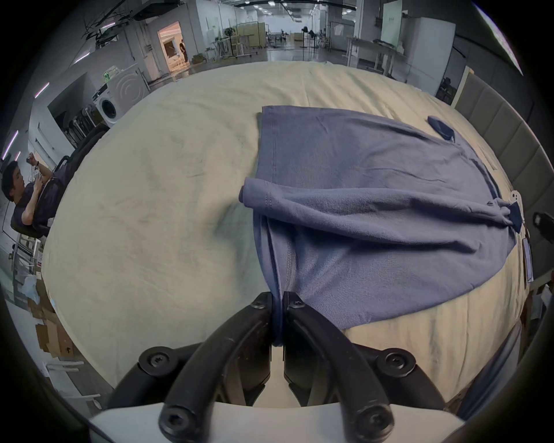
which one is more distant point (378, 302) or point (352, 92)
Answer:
point (352, 92)
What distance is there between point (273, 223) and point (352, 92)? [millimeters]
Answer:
425
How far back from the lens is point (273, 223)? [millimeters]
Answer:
150
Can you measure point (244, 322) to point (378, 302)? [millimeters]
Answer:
128
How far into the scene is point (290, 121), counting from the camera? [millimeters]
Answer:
230
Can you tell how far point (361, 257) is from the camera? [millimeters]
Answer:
143
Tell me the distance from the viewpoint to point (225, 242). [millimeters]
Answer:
151
